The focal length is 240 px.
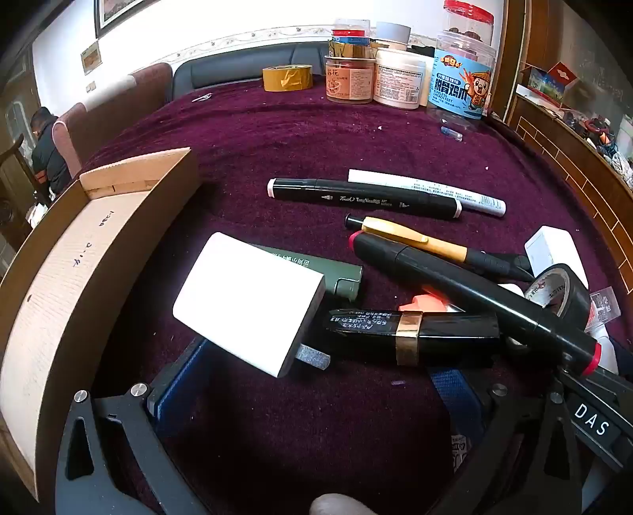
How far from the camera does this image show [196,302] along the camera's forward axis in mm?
90

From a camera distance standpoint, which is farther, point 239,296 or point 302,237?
point 302,237

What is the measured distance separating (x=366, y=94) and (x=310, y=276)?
359 mm

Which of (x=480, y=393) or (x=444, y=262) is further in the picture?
(x=444, y=262)

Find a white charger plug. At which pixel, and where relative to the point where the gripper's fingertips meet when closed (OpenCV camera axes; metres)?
(249, 301), offset (-0.025, -0.022, -0.042)

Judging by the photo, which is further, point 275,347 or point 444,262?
point 444,262

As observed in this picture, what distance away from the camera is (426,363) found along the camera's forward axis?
8.9 cm

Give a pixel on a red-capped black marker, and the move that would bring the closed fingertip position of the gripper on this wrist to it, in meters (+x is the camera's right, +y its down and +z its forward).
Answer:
(475,293), offset (0.073, -0.023, -0.036)

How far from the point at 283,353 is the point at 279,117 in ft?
1.026

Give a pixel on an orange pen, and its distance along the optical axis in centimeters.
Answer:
(415,240), 13.1 centimeters

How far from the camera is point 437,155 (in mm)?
223

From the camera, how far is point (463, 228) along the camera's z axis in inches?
6.20

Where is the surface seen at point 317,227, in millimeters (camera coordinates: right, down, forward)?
(1, -27, 159)

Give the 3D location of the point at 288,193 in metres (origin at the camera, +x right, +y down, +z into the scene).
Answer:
(-0.021, -0.053, 0.170)

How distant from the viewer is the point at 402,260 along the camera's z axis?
0.392 feet

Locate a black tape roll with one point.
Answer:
(562, 293)

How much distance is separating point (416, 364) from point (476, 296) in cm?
4.2

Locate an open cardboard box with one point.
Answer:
(79, 258)

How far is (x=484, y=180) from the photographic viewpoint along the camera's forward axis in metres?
0.199

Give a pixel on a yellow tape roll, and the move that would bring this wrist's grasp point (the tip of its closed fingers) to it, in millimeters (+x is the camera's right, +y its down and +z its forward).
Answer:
(288,77), offset (-55, -401, 232)

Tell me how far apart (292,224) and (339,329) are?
86 mm

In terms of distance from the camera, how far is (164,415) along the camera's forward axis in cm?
5.9

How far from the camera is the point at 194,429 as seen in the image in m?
0.085
